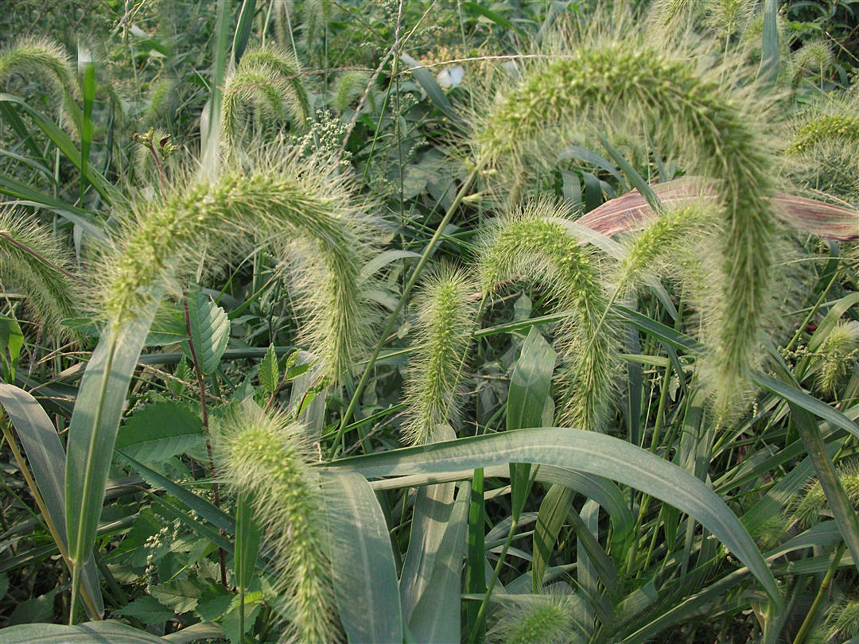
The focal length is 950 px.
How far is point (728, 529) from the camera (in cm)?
35.1
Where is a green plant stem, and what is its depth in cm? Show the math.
Location: (205, 427)
Opposite edges: (184, 292), (228, 587)
Size in the image = sqrt((228 - 184)^2 + (587 - 292)^2) = 298 px
Real size: about 12.7 cm
Distance = focal length * real size / size in the image = 950 * 12.7 / 298 = 40.5 cm
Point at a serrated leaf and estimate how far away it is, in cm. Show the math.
Location: (160, 432)
Opposite edges: (116, 442), (201, 422)
Size in the image = sqrt((201 - 116)^2 + (442 - 422)^2) = 87 px
Real size: about 3.3 cm
Distance = focal length * real size / size in the image = 950 * 3.3 / 87 = 36.0 cm
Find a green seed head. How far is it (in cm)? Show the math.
Location: (439, 353)
Opposite edges: (421, 444), (452, 270)
Size in the image = sqrt((452 - 421)^2 + (444 - 270)^2) = 177 px
Real size: about 7.8 cm
Distance = focal length * real size / size in the image = 950 * 7.8 / 177 = 41.9 cm
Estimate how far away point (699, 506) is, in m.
0.349
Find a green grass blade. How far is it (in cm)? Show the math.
Location: (587, 462)
Opposite edges: (329, 465), (741, 524)
Size in the image = sqrt((741 - 329)^2 + (524 - 465)^2) = 416 px
Real size: about 15.6 cm
Distance = focal length * real size / size in the image = 950 * 15.6 / 416 = 35.6 cm
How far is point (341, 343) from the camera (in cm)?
38.7
